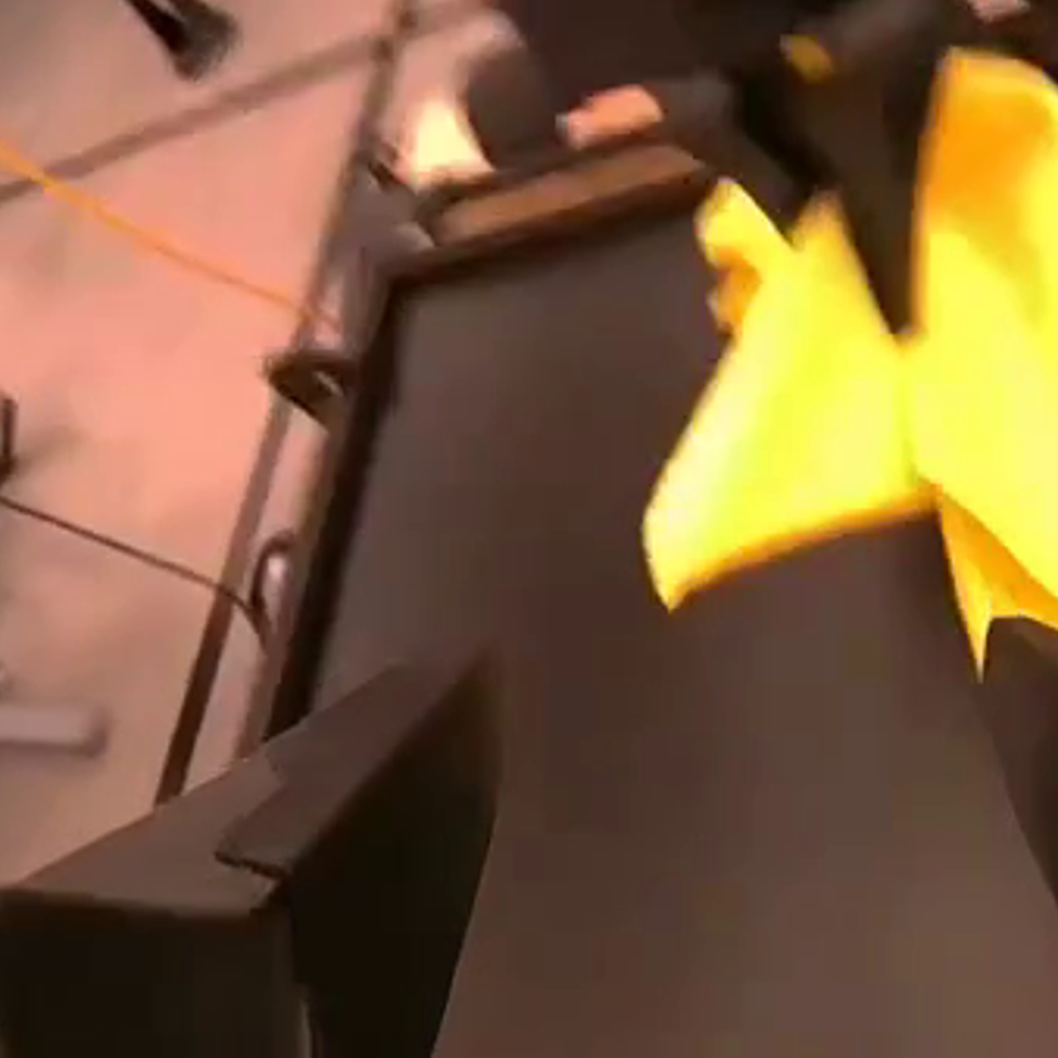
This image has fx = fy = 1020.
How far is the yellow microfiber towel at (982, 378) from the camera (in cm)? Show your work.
True size ≈ 13.1 cm
Opposite edges: (949, 562), (1038, 74)
Size in the image = √((1038 − 949)² + (562 − 74)²) = 496 px
Depth = focal length × true size ÷ size in the image = 1020 × 13.1 ÷ 496 = 26.9 cm
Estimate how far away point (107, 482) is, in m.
2.336
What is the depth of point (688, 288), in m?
0.583
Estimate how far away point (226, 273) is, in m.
2.496
